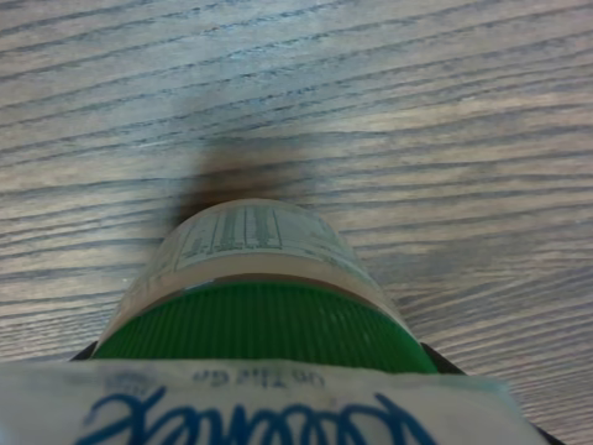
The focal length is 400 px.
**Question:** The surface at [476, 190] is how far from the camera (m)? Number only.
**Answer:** 0.160

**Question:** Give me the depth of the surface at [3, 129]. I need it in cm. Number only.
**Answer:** 12.9

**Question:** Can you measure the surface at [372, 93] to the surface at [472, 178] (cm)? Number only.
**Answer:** 5.1

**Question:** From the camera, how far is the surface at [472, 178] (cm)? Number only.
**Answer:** 15.9

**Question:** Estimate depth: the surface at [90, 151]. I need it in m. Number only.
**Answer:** 0.135

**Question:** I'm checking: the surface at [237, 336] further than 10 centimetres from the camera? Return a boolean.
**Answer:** False

